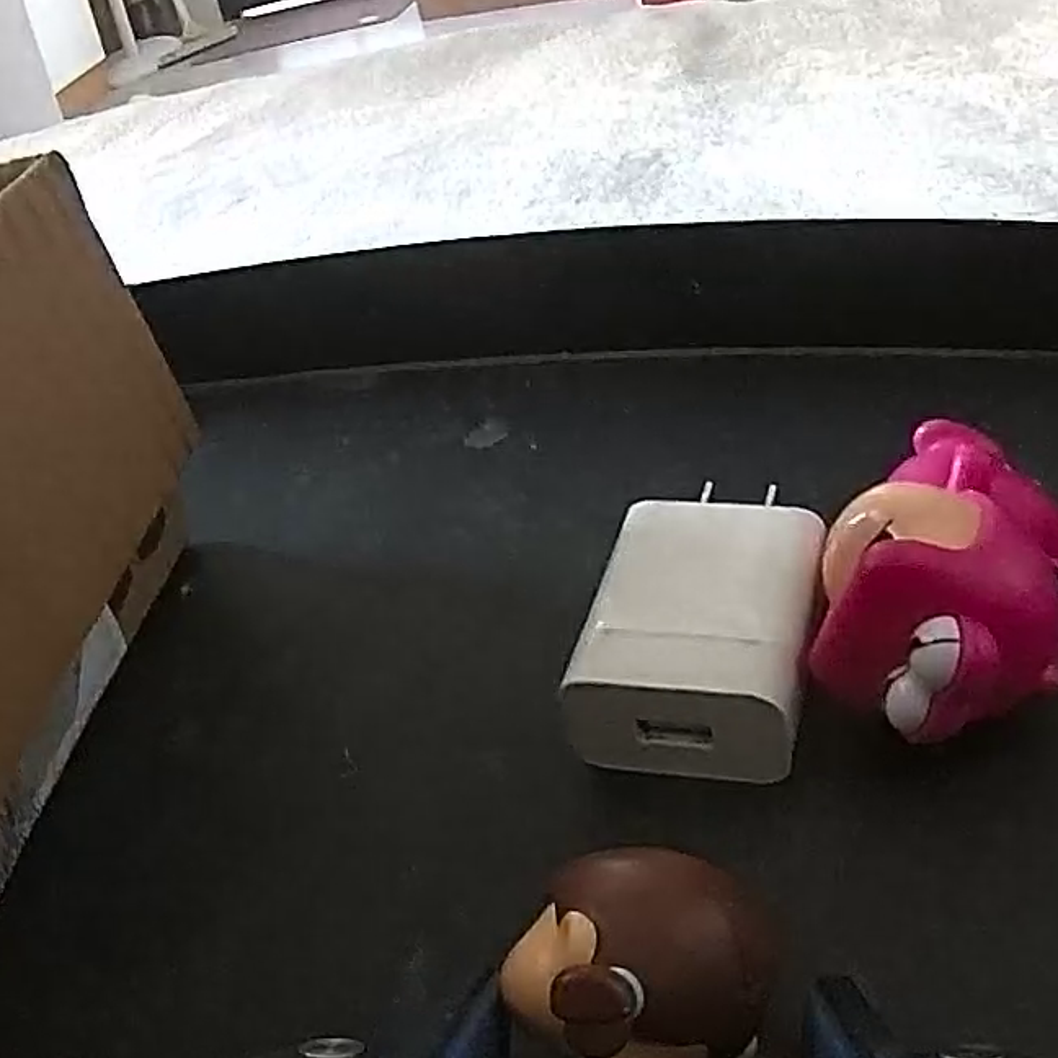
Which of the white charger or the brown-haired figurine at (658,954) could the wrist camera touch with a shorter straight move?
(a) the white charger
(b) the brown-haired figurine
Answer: b
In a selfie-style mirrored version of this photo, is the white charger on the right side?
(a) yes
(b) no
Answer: b
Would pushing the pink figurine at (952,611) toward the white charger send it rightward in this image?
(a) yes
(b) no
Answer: b
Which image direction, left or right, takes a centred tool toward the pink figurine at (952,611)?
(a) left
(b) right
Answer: b
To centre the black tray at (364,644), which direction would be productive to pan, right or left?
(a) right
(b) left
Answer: b
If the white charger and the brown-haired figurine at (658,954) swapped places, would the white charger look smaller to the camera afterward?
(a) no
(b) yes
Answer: a
